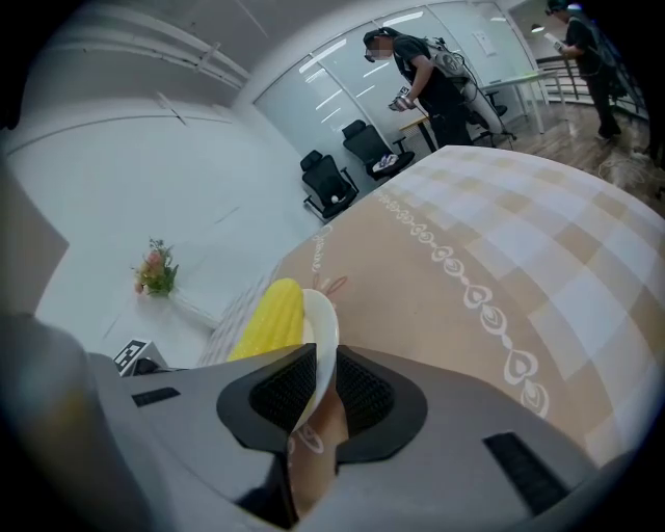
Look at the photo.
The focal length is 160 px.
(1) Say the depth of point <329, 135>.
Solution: 1.826 m.
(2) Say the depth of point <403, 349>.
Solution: 0.090 m.
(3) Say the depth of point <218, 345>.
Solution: 0.347 m.
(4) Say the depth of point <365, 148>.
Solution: 1.749 m.
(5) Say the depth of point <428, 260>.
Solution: 0.123 m.
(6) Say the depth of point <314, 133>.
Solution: 1.819 m.
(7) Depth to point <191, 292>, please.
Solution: 0.494 m.
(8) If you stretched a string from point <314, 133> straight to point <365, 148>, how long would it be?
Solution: 0.761 m.
